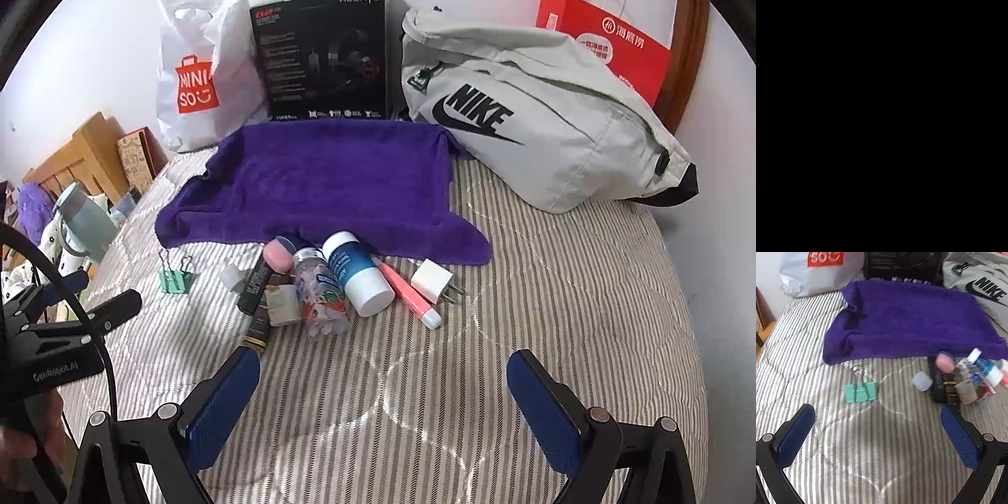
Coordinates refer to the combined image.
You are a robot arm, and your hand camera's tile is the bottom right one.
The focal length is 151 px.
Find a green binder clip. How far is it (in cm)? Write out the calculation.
Position in the image: (861, 392)
Edge pixels: (845, 385), (873, 381)
Size in pixels = sqrt((873 - 845)^2 + (385 - 381)^2) = 28 px
Actual size ≈ 3.8 cm
Distance = focal length * actual size / size in pixels = 151 * 3.8 / 28 = 20.5 cm
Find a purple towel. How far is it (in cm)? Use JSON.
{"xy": [905, 321], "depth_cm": 29.8}
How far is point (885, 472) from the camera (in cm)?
14.8
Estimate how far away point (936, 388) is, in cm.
20.6
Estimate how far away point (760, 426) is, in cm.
16.5
